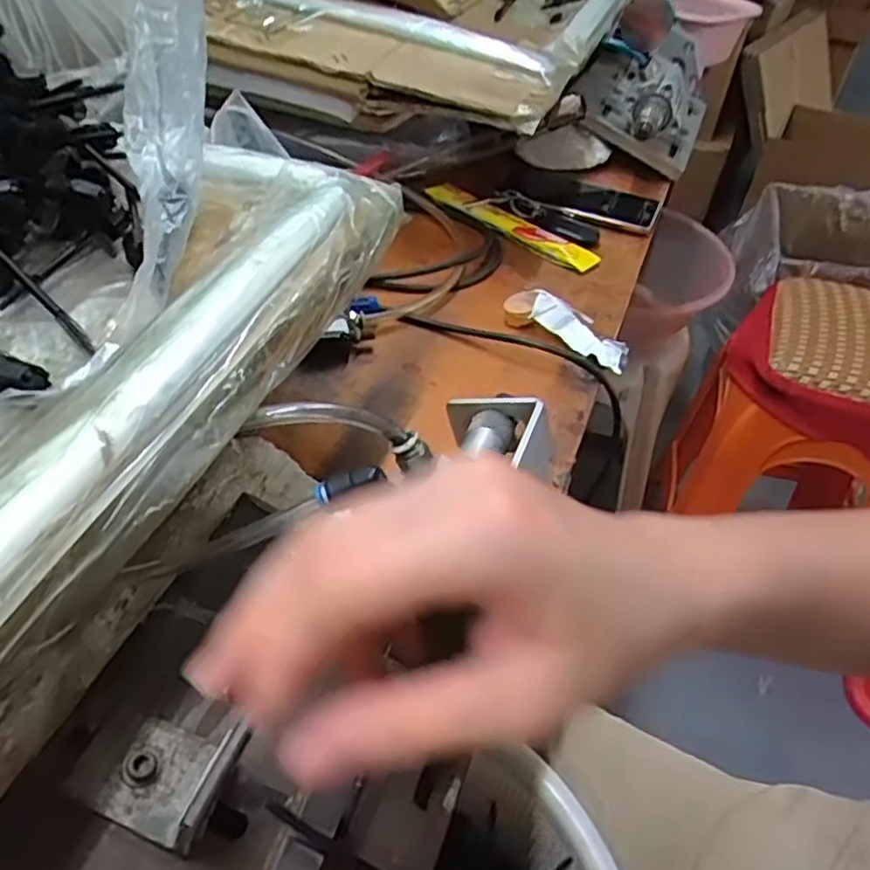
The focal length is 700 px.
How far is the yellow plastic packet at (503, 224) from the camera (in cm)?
69.3
